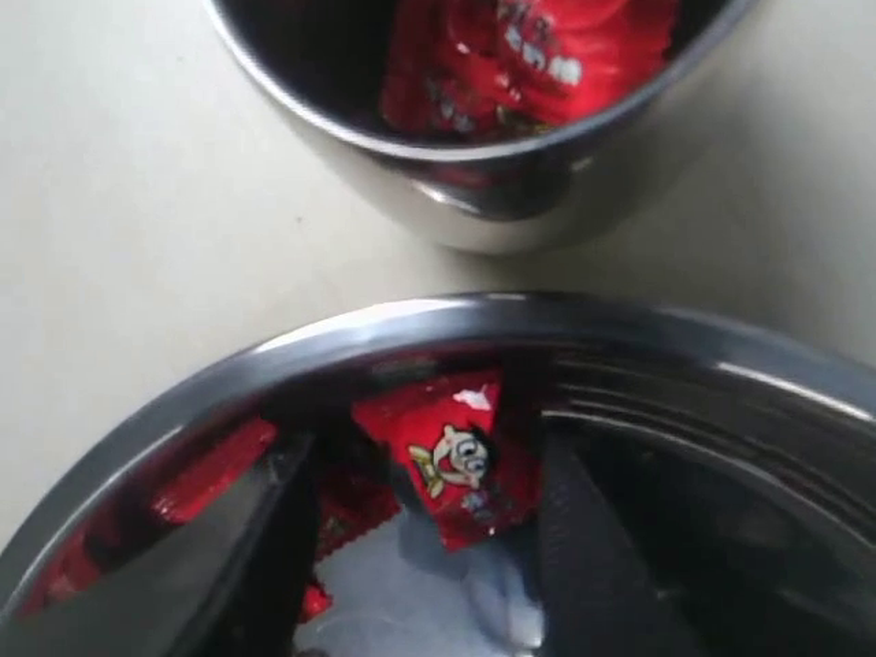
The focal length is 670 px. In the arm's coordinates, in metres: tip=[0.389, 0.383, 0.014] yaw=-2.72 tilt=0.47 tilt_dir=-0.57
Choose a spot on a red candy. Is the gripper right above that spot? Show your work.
Red candy: pixel (472, 475)
Going straight down, the gripper lands at: (432, 480)
Offset right in the picture ≈ 0.007 m
Offset up in the picture ≈ 0.001 m
Picture right, in the arm's axes = (cos(yaw), sin(yaw)) = (cos(-2.72), sin(-2.72)) = (-0.912, -0.409)
Picture up, in the arm's axes = (-sin(yaw), cos(yaw)) = (0.409, -0.912)
Move = offset right × picture right + offset up × picture up = 0.007 × (-0.912, -0.409) + 0.001 × (0.409, -0.912) = (-0.006, -0.004) m
Target = tip + move = (0.389, 0.383) + (-0.006, -0.004) = (0.383, 0.379) m
Length of the move = √((-0.006)² + (-0.004)²) = 0.007 m
Lined up (within 0.02 m)? 0.007 < 0.02, so yes
